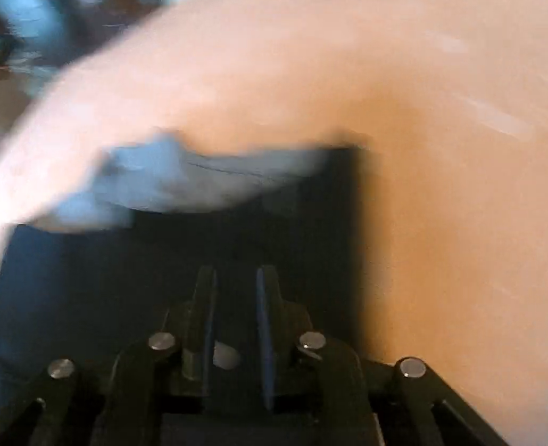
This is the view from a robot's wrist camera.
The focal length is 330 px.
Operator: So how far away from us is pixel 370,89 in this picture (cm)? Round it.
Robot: 28
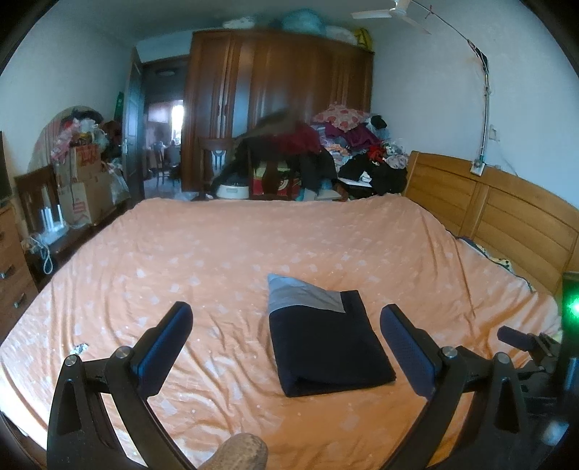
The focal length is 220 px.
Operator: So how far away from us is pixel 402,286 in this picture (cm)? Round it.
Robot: 62
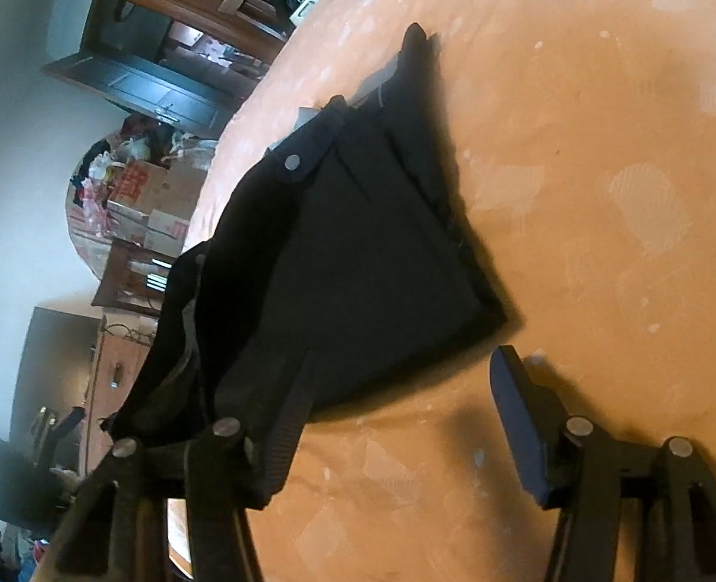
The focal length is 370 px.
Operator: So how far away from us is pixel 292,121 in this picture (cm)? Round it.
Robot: 51
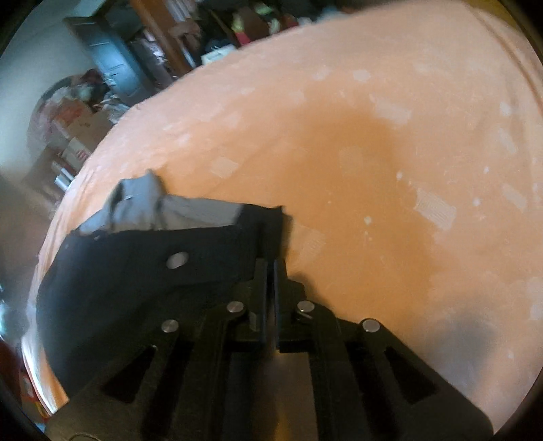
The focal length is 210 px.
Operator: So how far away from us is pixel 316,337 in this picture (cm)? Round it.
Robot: 6
